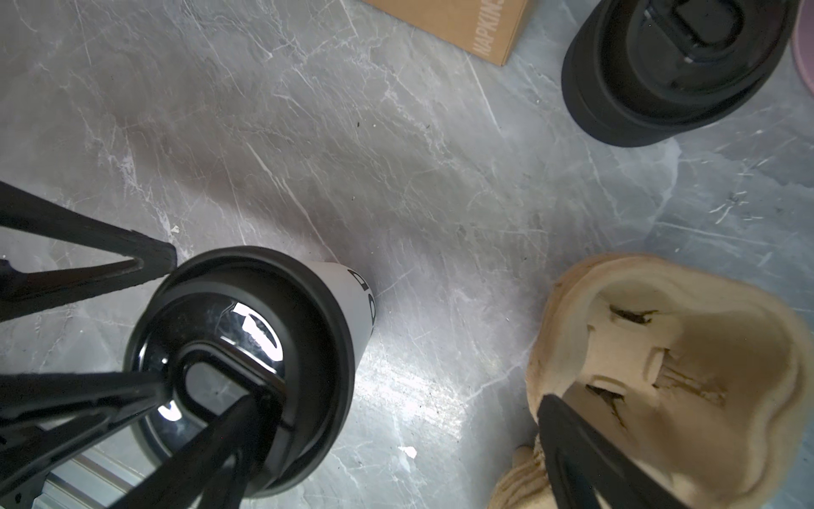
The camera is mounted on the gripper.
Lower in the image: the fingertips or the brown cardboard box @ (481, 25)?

the fingertips

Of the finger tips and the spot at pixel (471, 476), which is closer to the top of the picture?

the finger tips

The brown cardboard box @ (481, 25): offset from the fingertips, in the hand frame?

right by 49 mm, then up by 123 mm, then forward by 148 mm

